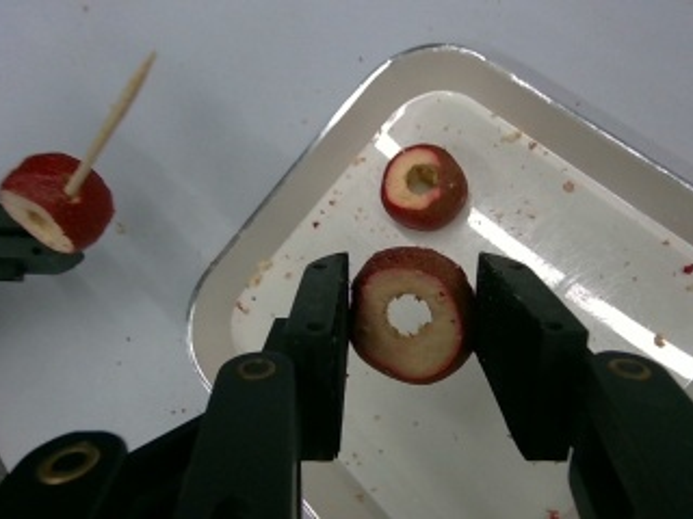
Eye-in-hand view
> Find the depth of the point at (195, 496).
0.048m.
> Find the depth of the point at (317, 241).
0.183m.
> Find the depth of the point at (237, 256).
0.180m.
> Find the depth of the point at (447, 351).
0.083m.
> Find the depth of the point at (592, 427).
0.063m.
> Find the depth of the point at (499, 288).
0.085m.
